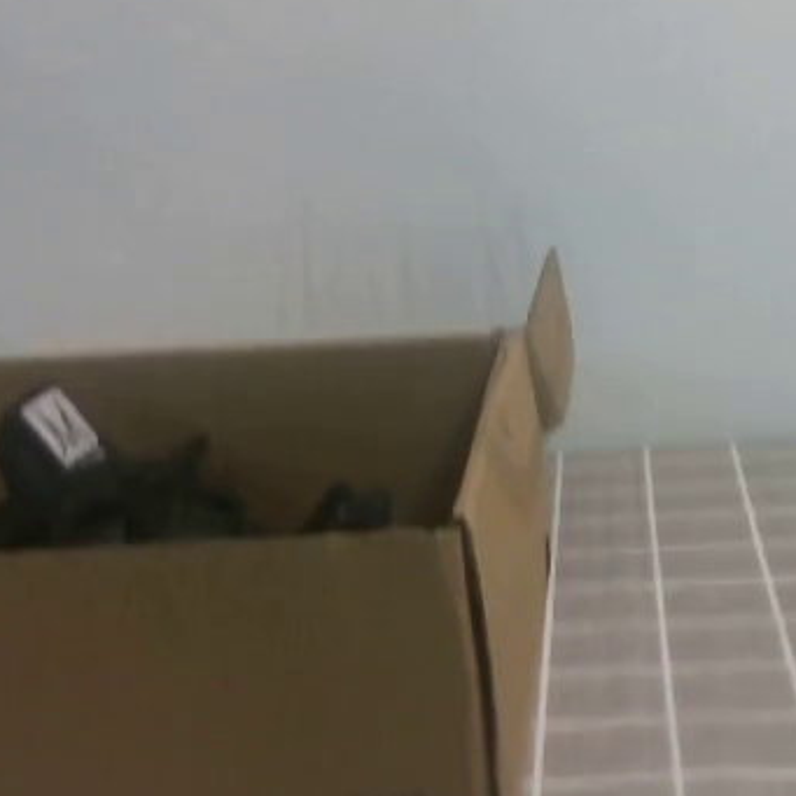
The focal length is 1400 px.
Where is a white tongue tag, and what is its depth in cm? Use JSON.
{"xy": [50, 414], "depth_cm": 53.8}
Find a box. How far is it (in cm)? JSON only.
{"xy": [236, 715], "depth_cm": 40.6}
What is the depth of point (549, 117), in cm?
73.4
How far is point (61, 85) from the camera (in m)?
0.742
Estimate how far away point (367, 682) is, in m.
0.400
